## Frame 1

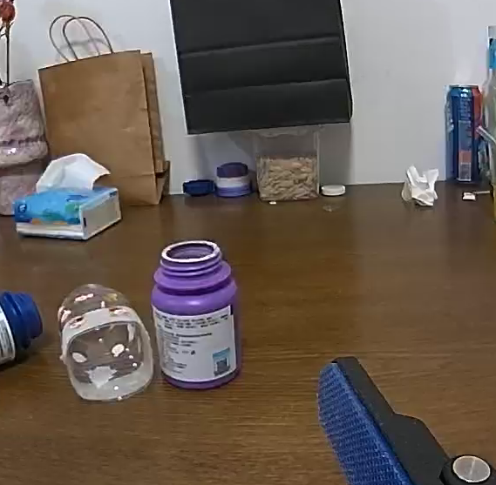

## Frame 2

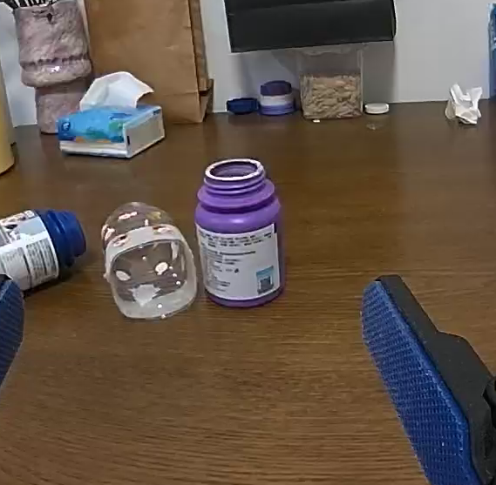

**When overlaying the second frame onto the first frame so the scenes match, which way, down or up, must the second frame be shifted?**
down

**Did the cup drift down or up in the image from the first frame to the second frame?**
up

